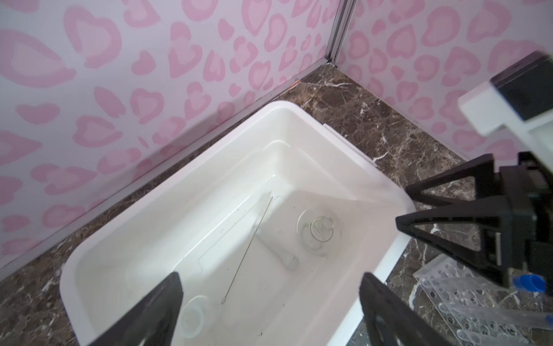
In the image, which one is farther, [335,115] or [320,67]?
[320,67]

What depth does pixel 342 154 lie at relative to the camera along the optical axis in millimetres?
259

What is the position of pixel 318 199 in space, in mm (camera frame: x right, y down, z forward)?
(92, 46, 358)

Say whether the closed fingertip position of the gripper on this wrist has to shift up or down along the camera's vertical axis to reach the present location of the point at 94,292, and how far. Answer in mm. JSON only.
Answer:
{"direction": "down", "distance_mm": 61}

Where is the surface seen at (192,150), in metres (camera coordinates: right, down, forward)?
(-0.183, -0.050, 0.464)

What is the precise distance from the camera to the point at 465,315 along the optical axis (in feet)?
0.988

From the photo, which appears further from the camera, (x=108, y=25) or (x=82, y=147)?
(x=82, y=147)

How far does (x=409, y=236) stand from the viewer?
209 mm

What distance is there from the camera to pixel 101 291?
0.200 metres

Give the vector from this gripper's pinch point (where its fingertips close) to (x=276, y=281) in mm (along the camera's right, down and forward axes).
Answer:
(14, 127, 245)

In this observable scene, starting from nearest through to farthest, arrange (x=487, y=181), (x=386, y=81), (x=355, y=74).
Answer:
(x=487, y=181) < (x=386, y=81) < (x=355, y=74)

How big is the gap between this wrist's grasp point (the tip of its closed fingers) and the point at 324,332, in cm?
14.2

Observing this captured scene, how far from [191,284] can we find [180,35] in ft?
1.266

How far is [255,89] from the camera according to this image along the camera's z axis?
512 millimetres

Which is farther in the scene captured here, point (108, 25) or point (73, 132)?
point (73, 132)

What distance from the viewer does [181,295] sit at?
0.311ft

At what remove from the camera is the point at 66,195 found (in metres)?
0.351

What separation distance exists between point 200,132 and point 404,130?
0.519m

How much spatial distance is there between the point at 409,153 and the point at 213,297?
0.514 meters

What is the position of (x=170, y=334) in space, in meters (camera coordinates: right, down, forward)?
(-0.043, 0.066, 0.084)

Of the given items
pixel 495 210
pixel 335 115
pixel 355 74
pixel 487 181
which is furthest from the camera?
pixel 355 74

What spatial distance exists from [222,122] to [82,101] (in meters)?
0.273

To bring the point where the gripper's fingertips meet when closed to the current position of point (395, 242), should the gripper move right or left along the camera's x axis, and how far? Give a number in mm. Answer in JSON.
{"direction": "right", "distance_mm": 135}

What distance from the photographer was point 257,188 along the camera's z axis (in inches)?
16.13

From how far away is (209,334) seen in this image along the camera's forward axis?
304 mm

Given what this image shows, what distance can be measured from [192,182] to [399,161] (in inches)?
17.97

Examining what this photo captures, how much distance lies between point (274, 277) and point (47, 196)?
411 mm
